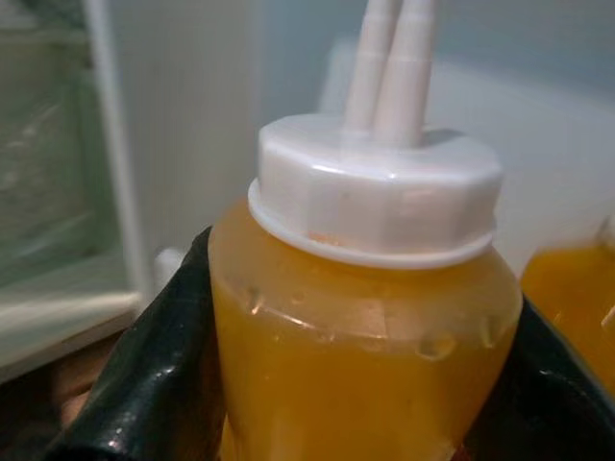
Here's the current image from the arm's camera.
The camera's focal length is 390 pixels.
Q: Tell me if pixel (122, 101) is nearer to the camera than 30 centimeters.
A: yes
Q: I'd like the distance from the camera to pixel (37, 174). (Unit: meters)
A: The camera sees pixel (37, 174) at a depth of 0.345 meters.
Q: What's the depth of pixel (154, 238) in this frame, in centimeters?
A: The range from the camera to pixel (154, 238) is 19.7 centimeters.
